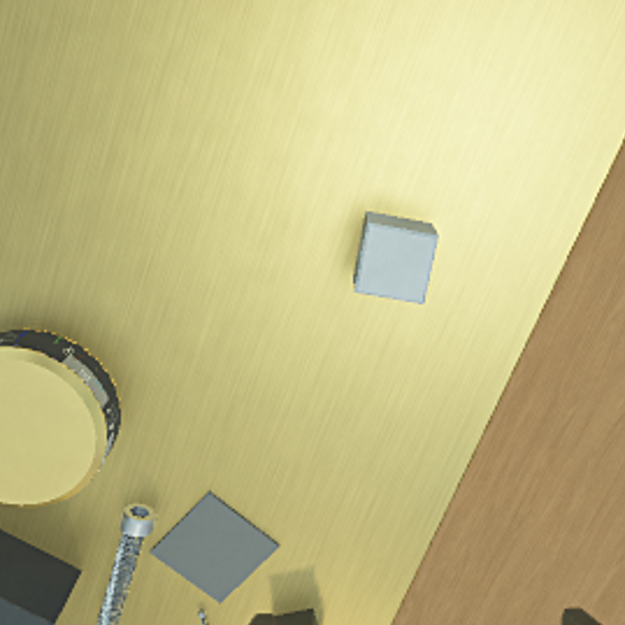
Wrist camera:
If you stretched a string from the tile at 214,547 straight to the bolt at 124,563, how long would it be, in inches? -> 1.9 inches
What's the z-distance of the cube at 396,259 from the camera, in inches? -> 14.5 inches
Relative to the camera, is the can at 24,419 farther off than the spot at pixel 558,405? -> no
